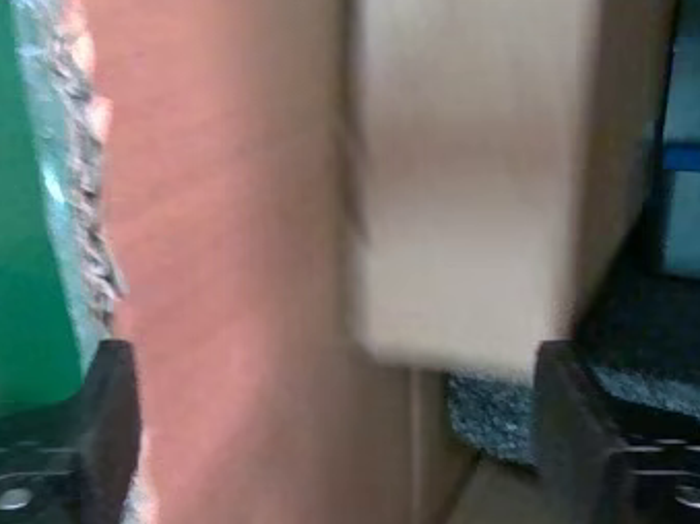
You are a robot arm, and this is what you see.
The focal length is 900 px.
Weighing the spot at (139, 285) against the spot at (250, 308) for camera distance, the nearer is the spot at (139, 285).
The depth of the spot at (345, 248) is 24 centimeters.
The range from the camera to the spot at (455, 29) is 22 centimeters.
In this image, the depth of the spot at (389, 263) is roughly 24 centimeters.
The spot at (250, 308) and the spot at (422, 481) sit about 15 centimeters from each other.
